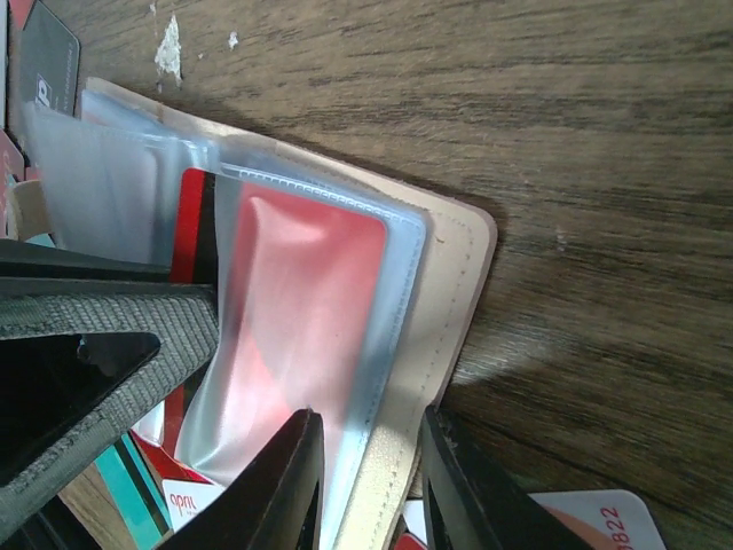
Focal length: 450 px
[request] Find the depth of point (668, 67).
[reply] Roughly 0.062 m.
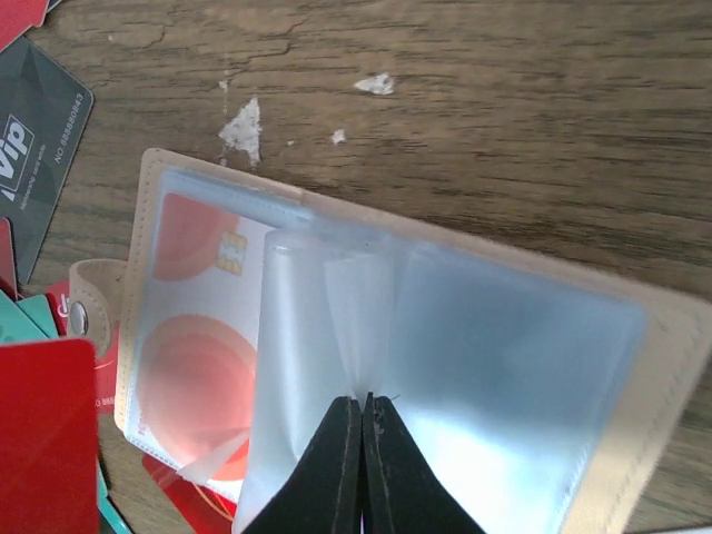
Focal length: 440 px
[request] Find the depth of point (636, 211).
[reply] Roughly 0.096 m.
